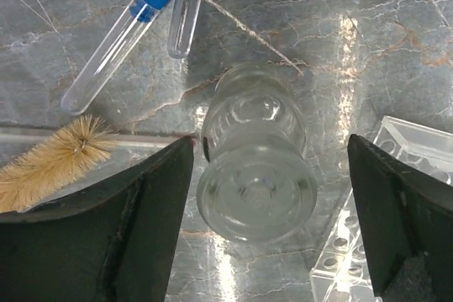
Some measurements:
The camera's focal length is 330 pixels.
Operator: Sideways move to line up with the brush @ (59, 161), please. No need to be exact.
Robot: left by 11 centimetres
